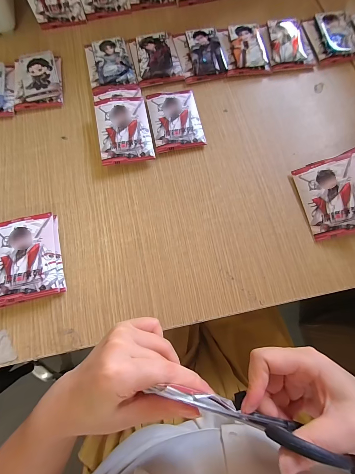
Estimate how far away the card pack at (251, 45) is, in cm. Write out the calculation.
Opposite edges: (244, 24), (253, 69)
Real size ≈ 7.4 cm
Apparent size = √((253 - 244)² + (69 - 24)²) = 46 px
Focal length ≈ 240 px
Distance from the camera = focal length · real size / apparent size = 240 · 7.4 / 46 = 38.6 cm
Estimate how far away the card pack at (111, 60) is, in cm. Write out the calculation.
Opposite edges: (107, 39), (115, 85)
Real size ≈ 7.6 cm
Apparent size = √((115 - 107)² + (85 - 39)²) = 47 px
Distance from the camera = focal length · real size / apparent size = 240 · 7.6 / 47 = 38.8 cm
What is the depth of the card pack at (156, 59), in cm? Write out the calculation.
Opposite edges: (148, 34), (162, 83)
Real size ≈ 8.2 cm
Apparent size = √((162 - 148)² + (83 - 34)²) = 51 px
Distance from the camera = focal length · real size / apparent size = 240 · 8.2 / 51 = 38.6 cm
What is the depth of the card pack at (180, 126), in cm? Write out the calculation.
Opposite edges: (170, 92), (182, 149)
Real size ≈ 8.6 cm
Apparent size = √((182 - 170)² + (149 - 92)²) = 58 px
Distance from the camera = focal length · real size / apparent size = 240 · 8.6 / 58 = 35.6 cm
